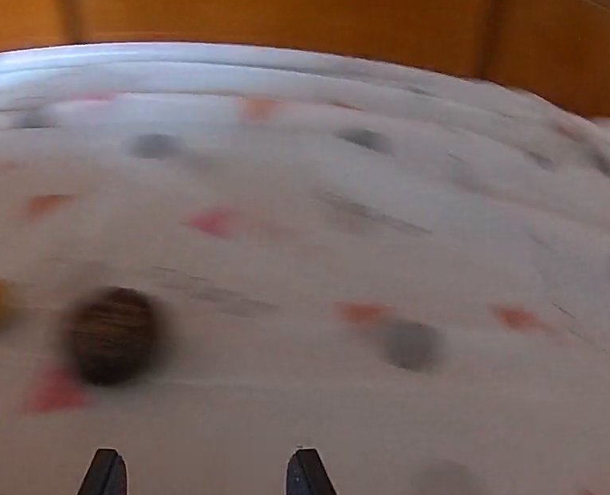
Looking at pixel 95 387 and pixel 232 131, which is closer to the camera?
pixel 95 387

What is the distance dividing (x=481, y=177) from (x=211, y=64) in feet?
0.783

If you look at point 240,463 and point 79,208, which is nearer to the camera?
point 240,463

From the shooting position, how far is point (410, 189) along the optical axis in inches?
12.06

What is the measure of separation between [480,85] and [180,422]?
40.3 centimetres

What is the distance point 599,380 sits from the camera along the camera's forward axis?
0.212 meters

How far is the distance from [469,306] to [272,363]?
10.8 centimetres

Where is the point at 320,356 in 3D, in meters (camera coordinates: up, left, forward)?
(-0.045, -0.007, 0.201)

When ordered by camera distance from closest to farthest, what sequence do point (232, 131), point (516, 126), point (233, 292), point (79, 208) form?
point (233, 292) < point (79, 208) < point (232, 131) < point (516, 126)

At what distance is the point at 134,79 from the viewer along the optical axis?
0.379 m

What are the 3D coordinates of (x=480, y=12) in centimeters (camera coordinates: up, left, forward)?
(22.0, -17.0, 40.2)

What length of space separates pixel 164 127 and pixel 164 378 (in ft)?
0.649

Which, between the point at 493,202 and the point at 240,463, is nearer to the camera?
the point at 240,463

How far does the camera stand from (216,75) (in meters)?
0.387

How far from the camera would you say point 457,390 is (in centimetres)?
19.7

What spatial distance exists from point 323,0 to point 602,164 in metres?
0.288

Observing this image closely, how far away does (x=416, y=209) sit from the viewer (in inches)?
11.68

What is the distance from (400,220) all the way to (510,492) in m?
0.166

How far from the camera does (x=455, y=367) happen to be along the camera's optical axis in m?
0.206

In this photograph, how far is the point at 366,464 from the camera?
0.167 metres

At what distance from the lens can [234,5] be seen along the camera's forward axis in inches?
15.83

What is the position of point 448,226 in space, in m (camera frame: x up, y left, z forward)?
(0.014, -0.086, 0.288)

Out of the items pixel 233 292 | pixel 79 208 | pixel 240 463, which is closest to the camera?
pixel 240 463
